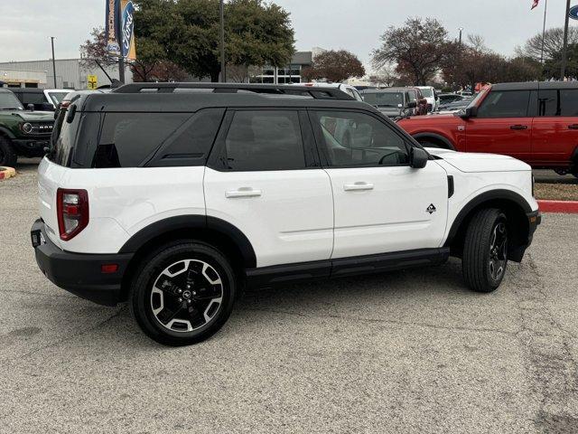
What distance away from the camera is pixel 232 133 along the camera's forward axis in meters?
3.90

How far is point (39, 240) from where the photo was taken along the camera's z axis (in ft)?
13.4

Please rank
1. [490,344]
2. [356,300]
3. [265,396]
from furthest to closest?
1. [356,300]
2. [490,344]
3. [265,396]

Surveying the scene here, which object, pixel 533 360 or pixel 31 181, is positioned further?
pixel 31 181

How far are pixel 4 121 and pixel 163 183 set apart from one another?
34.4 feet

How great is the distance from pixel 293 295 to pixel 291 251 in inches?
38.2

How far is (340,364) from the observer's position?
11.7ft

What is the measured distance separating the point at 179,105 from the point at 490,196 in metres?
2.70

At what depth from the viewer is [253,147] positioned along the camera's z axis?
3.96 metres

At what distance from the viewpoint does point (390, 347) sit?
12.5ft

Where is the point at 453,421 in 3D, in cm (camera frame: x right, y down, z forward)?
(87, 108, 293)

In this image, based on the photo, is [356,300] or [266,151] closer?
[266,151]

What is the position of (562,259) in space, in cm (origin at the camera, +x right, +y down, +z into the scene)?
(289, 45, 587)

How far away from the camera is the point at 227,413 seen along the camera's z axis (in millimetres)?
3021

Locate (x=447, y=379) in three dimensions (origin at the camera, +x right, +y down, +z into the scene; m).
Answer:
(0.96, 0.99, 3.38)

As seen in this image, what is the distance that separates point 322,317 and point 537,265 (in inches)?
105

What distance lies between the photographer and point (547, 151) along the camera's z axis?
9539 mm

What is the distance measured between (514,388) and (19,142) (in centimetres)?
1210

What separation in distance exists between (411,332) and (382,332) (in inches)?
8.3

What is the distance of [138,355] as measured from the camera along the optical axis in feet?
12.2

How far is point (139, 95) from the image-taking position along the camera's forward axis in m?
3.71

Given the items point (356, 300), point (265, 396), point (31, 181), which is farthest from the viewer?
point (31, 181)

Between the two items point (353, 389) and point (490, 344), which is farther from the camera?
point (490, 344)
